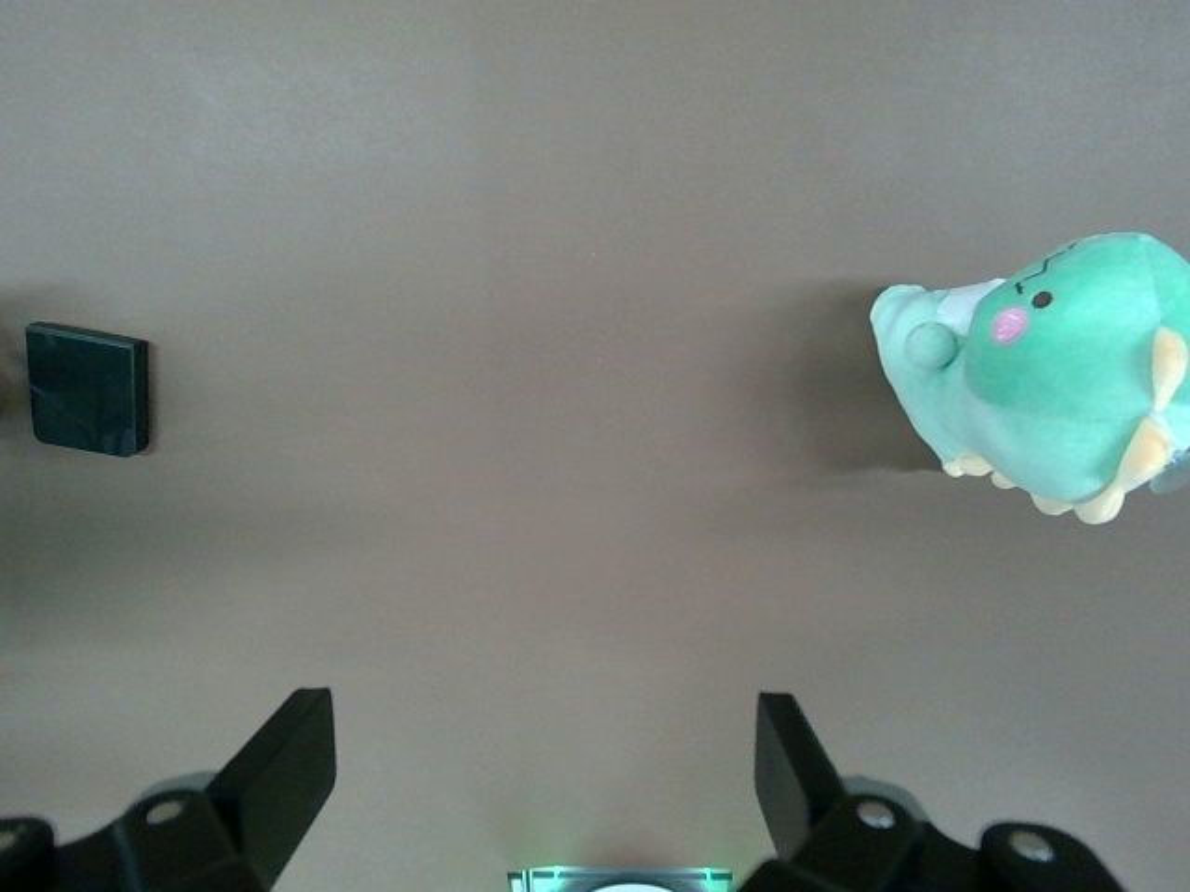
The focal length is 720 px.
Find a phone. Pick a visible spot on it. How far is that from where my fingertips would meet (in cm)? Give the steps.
Where the fingertips would meet: at (552, 710), depth ≈ 16.4 cm
Phone: at (86, 387), depth ≈ 49.0 cm
Ahead = object depth - fingertip depth = 49.0 - 16.4 = 32.6 cm
Right of the fingertips ≈ -34.2 cm
Down from the fingertips ≈ -10.2 cm
Straight-line distance = sqrt(ahead^2 + right^2 + down^2) = sqrt(32.6^2 + (-34.2)^2 + (-10.2)^2) = 48.3 cm
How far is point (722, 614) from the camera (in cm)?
54.6
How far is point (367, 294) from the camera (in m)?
0.480
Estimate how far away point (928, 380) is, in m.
0.407
